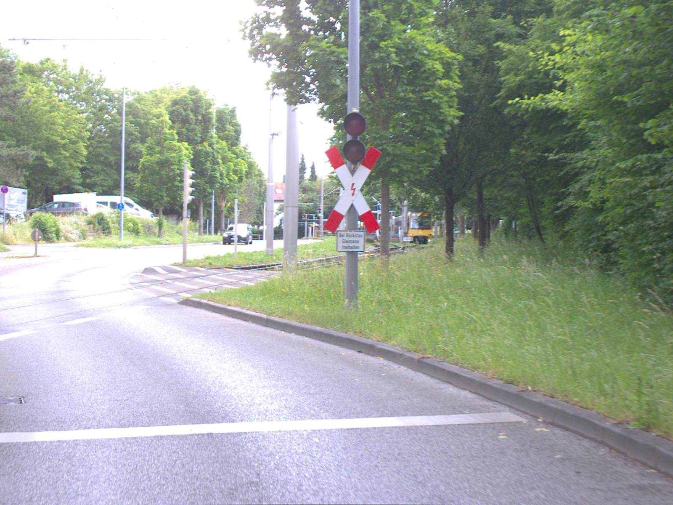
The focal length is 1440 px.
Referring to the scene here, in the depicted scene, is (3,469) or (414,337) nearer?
(3,469)

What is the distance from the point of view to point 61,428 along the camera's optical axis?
10739 millimetres

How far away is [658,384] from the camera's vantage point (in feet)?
36.1

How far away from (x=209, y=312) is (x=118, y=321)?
2217 millimetres

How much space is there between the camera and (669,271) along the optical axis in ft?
79.4

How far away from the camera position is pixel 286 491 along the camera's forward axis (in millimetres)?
8153

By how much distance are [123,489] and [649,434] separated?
3.40m

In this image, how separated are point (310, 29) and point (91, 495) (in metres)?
21.1

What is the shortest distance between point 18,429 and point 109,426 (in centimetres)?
67

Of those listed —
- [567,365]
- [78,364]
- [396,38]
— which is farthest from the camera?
[396,38]

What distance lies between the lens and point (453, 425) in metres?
10.7

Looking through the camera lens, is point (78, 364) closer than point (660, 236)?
Yes

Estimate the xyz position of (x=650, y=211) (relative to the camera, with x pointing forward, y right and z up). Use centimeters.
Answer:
(2336, 507, 65)

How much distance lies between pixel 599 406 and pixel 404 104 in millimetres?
17793

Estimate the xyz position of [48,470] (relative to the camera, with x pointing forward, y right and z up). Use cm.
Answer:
(892, -179, -134)

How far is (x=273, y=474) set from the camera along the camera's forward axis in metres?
8.68

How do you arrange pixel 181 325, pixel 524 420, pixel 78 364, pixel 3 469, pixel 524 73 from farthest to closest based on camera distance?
pixel 524 73, pixel 181 325, pixel 78 364, pixel 524 420, pixel 3 469

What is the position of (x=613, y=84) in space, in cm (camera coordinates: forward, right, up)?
(2178, 417, 251)

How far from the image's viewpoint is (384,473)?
8719 mm

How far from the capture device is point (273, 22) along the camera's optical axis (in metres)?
28.2

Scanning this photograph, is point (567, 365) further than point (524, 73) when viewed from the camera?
No

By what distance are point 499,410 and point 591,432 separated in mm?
1652

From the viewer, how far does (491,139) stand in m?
36.5
